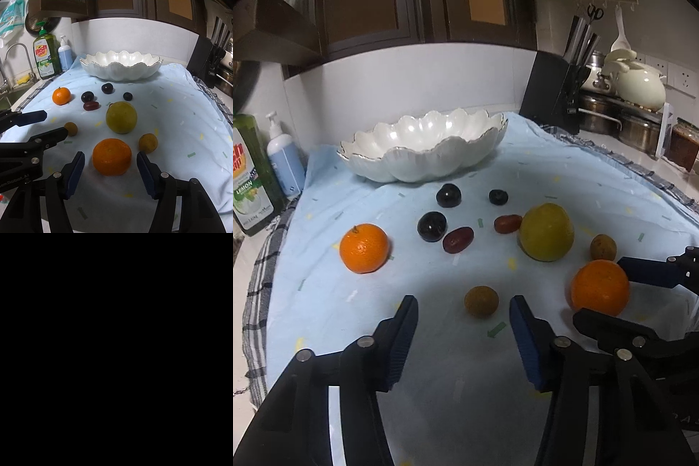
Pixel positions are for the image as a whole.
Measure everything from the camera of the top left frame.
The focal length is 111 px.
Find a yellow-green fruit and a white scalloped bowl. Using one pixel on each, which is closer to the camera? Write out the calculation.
Yellow-green fruit: at (121, 117), depth ≈ 15.1 cm
White scalloped bowl: at (121, 65), depth ≈ 23.9 cm
Depths: 15.1 < 23.9
Closer to the camera: yellow-green fruit
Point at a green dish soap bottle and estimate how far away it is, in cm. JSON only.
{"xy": [46, 58], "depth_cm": 36.4}
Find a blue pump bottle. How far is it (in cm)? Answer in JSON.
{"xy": [65, 54], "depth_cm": 39.8}
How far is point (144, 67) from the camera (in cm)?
24.8
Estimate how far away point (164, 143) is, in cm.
15.1
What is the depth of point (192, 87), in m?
0.300
